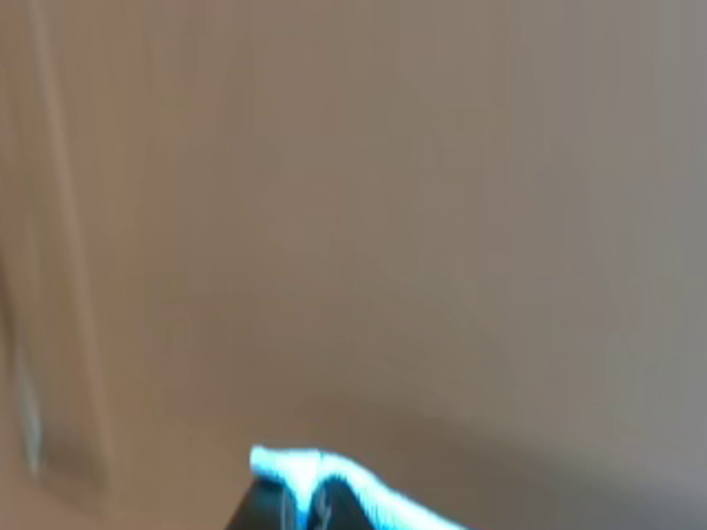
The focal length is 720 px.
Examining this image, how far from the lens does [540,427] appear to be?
17.19 inches

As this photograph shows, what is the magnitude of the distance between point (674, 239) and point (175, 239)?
0.928 ft

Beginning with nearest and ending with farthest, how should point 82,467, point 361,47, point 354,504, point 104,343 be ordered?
point 354,504, point 361,47, point 104,343, point 82,467

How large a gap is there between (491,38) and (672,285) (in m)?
0.148

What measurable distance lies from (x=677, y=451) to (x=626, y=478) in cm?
3.7

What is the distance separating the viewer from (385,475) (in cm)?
50.7

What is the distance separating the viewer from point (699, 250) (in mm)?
338

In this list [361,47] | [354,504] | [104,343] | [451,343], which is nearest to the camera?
[354,504]

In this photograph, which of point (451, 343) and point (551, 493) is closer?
point (451, 343)

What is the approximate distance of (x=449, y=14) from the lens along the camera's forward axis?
0.312 metres

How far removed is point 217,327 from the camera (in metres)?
0.482

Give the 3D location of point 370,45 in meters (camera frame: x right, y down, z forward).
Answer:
(0.007, -0.102, 0.332)

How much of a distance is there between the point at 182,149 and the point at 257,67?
0.247ft

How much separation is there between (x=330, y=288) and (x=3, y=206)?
0.829 ft

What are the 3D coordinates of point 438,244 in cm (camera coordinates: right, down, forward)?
(4.4, -1.1, 38.4)

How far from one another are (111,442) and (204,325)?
0.207m

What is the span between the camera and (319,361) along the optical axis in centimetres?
46.5

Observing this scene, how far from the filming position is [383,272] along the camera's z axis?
0.407 meters

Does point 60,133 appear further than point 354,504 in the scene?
Yes

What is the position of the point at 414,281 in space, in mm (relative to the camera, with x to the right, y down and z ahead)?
(33, 9, 403)

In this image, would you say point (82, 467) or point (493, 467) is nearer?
point (493, 467)

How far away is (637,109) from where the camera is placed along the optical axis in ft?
1.015

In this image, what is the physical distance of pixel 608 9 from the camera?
0.954 ft
